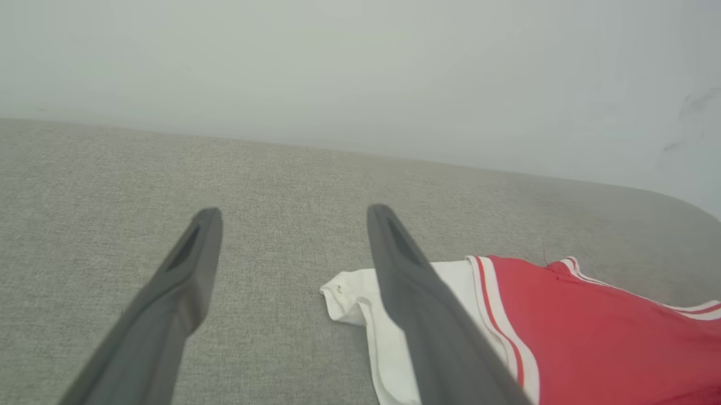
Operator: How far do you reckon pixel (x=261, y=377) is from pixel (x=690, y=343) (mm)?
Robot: Approx. 275 mm.
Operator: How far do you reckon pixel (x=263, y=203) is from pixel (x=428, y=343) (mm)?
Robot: Approx. 248 mm.
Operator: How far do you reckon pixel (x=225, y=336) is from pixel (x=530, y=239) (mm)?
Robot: Approx. 285 mm.
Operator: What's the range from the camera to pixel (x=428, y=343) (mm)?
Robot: Approx. 69 mm.
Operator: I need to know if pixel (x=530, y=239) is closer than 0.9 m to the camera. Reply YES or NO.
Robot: YES.
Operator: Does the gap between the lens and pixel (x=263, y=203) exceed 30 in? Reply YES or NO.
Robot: NO.
